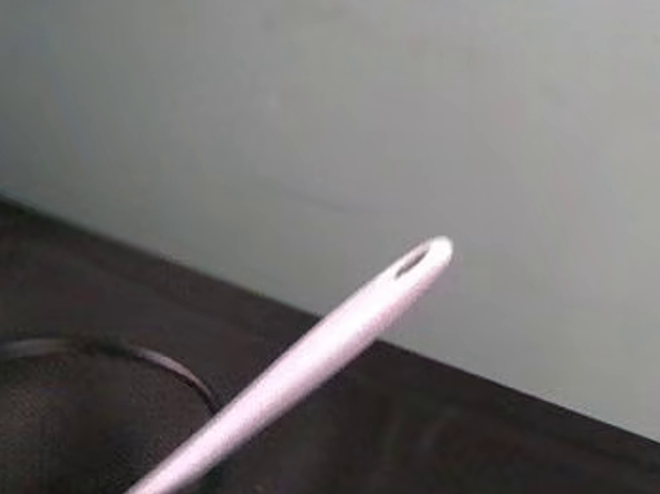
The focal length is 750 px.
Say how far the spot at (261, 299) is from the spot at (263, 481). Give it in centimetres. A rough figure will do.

roughly 15 centimetres

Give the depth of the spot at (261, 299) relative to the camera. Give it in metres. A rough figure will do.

roughly 0.48 metres

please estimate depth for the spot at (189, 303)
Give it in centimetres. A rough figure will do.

roughly 47 centimetres

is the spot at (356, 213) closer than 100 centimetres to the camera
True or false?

true

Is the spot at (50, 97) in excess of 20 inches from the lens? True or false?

true

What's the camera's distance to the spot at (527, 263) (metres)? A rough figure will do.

roughly 0.74 metres

